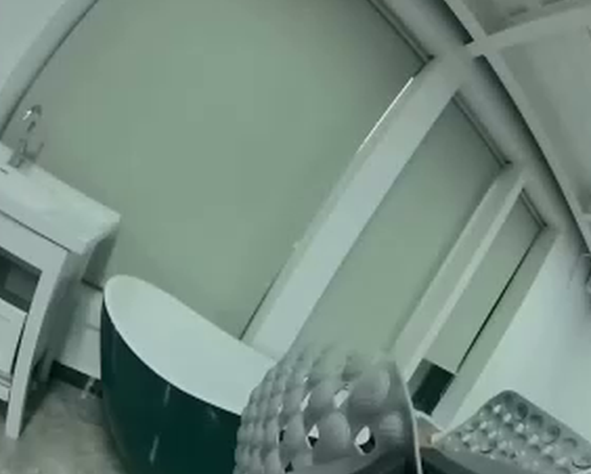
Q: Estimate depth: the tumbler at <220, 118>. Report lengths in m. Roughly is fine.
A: Not visible
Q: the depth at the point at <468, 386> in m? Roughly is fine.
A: 2.2
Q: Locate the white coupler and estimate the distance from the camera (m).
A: White coupler not found
